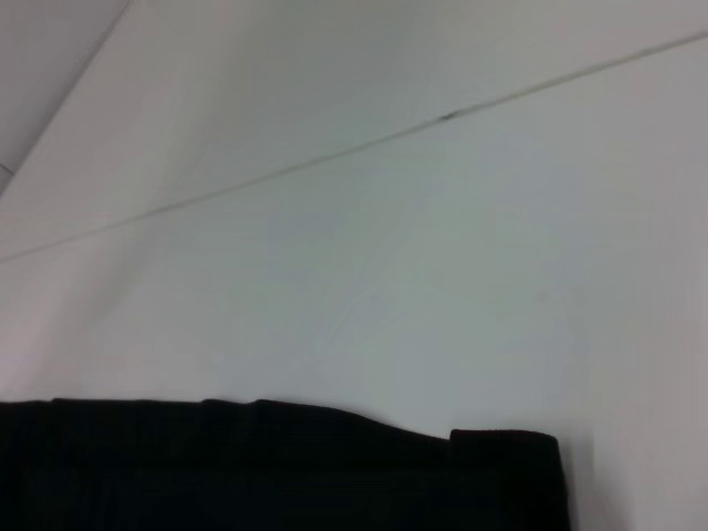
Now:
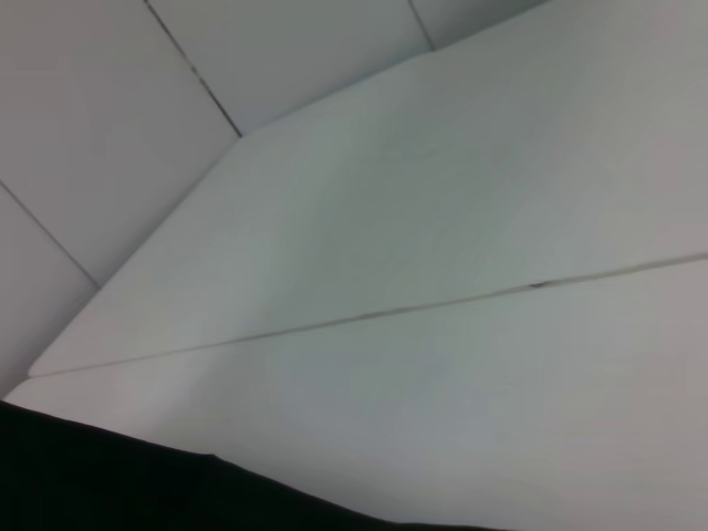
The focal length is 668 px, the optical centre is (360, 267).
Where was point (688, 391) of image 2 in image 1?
[582, 202]
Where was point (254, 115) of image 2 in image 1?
out of view
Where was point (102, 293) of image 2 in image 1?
[14, 179]
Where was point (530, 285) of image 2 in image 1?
[438, 119]
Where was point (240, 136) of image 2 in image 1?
out of view
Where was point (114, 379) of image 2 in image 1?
[41, 264]
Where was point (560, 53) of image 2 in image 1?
out of view
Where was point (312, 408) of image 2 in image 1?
[238, 267]
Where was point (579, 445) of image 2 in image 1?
[484, 266]
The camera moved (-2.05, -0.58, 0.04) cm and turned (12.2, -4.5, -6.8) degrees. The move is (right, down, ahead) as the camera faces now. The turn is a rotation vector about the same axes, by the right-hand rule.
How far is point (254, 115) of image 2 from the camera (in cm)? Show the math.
In image 1: out of view, so can't triangulate
Depth ~ 117.6 cm
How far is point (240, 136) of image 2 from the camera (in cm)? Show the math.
In image 1: out of view, so can't triangulate
Depth ~ 121.6 cm
